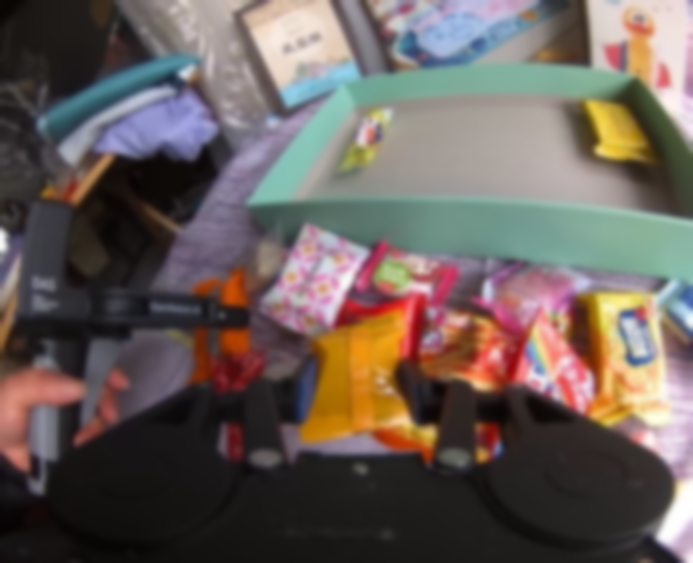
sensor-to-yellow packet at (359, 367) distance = 135 mm.
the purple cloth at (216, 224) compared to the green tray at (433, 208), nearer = The green tray.
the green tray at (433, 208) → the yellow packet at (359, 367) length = 112 mm.
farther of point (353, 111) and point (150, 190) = Point (150, 190).
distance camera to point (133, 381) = 288 mm.
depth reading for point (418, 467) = 54 mm.
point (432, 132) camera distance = 319 mm.
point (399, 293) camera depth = 222 mm.
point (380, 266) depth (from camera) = 234 mm.
